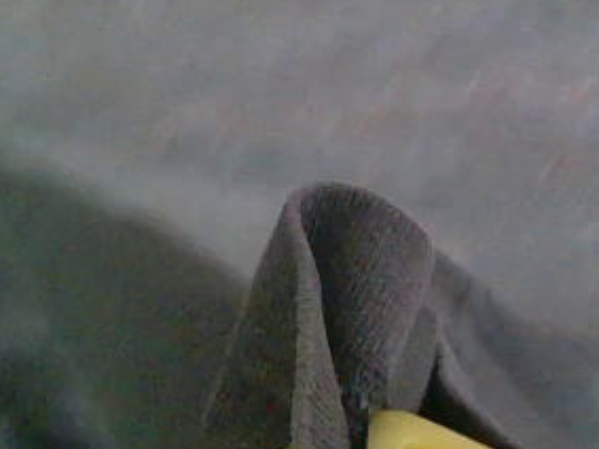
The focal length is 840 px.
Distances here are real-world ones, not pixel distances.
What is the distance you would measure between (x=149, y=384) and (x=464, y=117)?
17.8 cm

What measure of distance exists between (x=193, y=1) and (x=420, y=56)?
0.104m

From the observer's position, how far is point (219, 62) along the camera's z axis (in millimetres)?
325

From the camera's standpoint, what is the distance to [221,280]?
32.1cm

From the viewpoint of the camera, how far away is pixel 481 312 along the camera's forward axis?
36.9 centimetres

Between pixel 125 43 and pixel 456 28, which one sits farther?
pixel 456 28

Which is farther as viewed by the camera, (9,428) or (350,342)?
(9,428)

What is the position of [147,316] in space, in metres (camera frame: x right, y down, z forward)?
(-0.055, 0.033, 0.309)

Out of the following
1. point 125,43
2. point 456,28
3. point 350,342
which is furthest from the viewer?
point 456,28

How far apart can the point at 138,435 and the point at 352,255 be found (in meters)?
0.218

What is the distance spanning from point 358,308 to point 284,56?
0.247 metres

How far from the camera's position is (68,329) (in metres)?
0.297

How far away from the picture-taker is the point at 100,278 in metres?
0.303

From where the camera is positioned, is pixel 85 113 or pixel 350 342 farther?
pixel 85 113

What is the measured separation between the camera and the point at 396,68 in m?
0.359

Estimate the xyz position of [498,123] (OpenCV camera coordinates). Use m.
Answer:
(0.092, -0.047, 0.380)

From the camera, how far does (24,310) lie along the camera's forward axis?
291 mm

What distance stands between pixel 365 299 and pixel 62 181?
0.216 m

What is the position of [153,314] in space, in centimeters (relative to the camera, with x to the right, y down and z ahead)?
(-5.3, 3.2, 31.0)

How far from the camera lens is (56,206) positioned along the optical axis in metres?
0.297

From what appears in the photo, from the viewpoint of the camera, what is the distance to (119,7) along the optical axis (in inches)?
12.21

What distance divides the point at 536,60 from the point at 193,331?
20.8 cm

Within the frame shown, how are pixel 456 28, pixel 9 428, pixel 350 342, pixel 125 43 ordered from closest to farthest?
pixel 350 342, pixel 9 428, pixel 125 43, pixel 456 28
